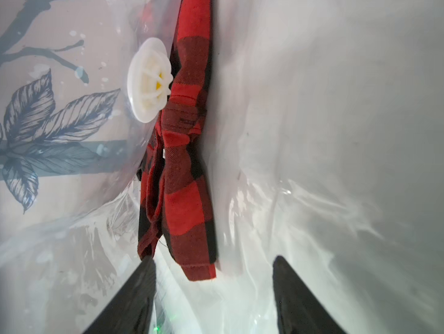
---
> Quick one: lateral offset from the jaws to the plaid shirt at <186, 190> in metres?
0.025 m left
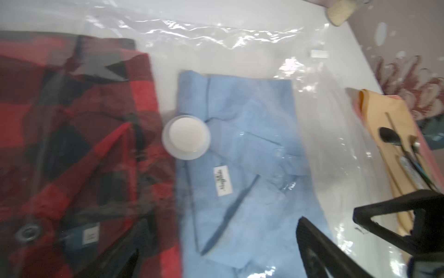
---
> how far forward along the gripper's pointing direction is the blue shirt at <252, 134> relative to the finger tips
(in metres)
approx. 0.147 m
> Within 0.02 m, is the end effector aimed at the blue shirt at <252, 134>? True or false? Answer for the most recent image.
false
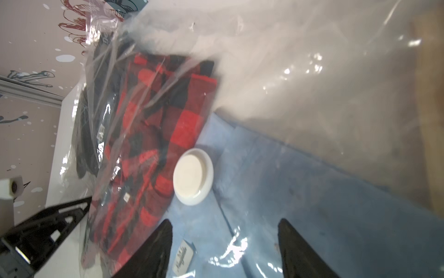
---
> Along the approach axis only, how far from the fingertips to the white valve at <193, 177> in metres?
approx. 0.057 m
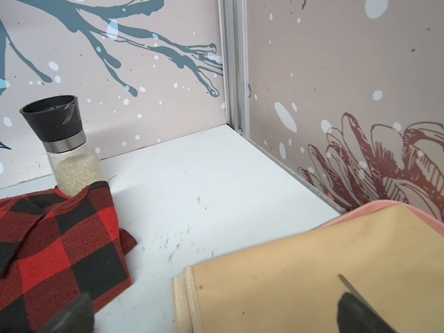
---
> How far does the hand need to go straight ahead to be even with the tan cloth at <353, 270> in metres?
approx. 0.098 m
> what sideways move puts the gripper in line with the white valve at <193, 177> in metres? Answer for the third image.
0.029 m left
